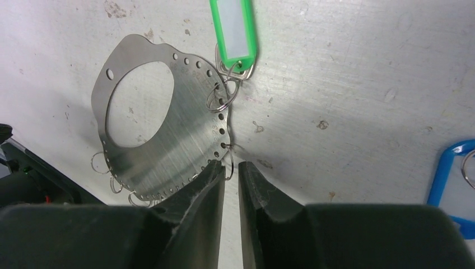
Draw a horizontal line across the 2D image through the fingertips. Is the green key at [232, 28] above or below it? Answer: Above
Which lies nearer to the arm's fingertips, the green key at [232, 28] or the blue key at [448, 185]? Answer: The green key
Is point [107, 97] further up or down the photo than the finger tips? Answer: Up
